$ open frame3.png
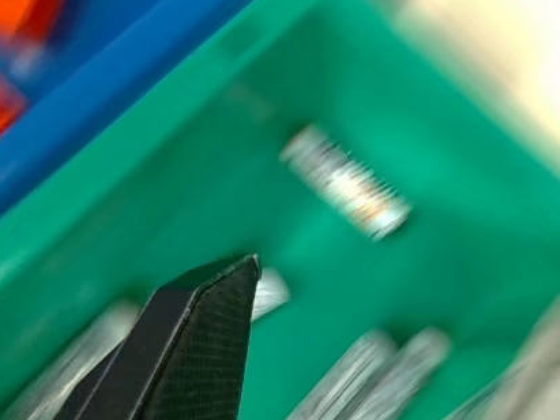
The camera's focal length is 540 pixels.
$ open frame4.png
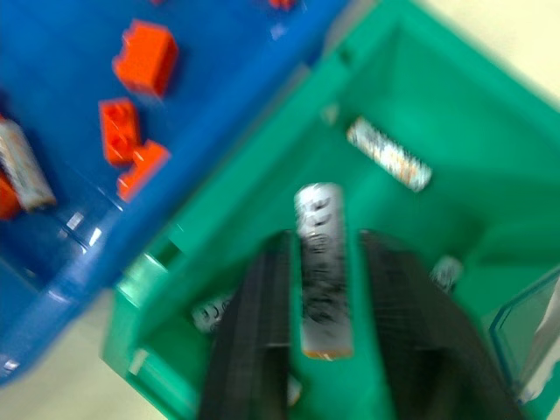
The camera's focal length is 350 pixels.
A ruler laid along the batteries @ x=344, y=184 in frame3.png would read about 2 inches.
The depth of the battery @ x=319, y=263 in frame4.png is 4 inches.
